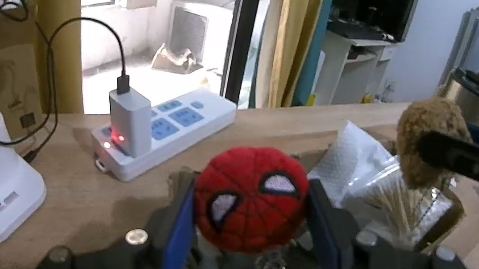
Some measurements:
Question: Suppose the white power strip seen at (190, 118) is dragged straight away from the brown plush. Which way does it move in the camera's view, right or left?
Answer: left

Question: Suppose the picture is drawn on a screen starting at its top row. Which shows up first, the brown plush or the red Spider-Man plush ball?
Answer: the brown plush

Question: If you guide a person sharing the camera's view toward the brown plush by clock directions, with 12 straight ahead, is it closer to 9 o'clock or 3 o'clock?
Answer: 3 o'clock

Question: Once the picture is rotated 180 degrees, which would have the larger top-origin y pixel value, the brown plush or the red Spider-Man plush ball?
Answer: the brown plush

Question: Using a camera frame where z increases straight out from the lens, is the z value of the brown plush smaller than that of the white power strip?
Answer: yes

